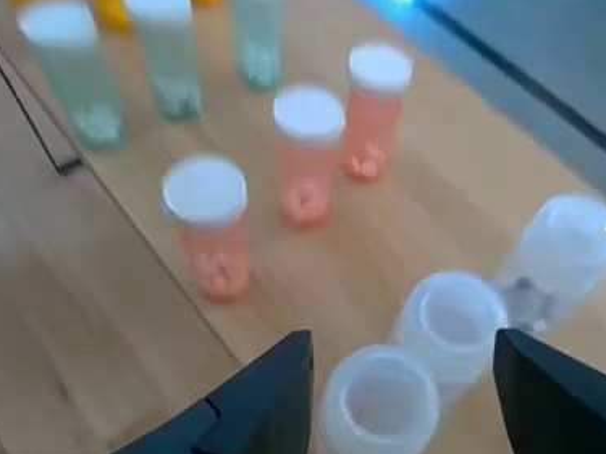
Grasp planning: width of the small pink-red medicine bottle at <307, 107> (millimetres)? Leave out the unit.
23

How far is it from the small pink-red medicine bottle at <307, 107> over to the pink bottle at <378, 63> (millimetres)? Leave out the unit.
40

